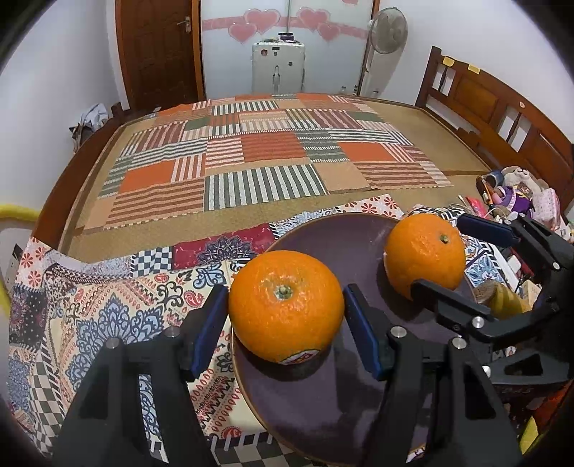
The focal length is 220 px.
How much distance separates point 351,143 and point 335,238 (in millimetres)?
620

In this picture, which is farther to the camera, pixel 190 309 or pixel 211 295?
pixel 190 309

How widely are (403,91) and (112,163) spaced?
76.64 inches

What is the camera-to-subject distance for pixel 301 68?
122.8 centimetres

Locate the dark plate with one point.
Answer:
[334, 406]

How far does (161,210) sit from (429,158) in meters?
0.925

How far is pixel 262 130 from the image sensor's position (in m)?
0.700

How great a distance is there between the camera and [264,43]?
1.070 m

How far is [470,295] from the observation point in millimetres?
136

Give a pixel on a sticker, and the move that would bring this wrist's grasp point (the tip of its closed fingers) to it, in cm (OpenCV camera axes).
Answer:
(301, 357), offset (0.7, 2.7, -3.4)

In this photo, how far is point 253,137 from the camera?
2.182 feet

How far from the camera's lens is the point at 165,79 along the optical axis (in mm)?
1654

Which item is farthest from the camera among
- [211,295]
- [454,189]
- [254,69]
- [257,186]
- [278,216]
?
[254,69]

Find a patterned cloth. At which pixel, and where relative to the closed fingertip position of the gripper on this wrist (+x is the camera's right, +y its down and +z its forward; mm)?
(108, 298), offset (-165, 27, 15)

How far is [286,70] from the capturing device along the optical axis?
4.027 feet

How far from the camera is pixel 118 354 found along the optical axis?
0.053 metres

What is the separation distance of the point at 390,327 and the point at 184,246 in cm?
40.8

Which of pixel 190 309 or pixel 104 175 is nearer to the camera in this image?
pixel 190 309

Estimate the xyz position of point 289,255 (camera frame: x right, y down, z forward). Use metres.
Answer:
(0.001, 0.013, 0.117)

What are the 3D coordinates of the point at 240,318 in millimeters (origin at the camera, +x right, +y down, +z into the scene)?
(-22, 40, 96)
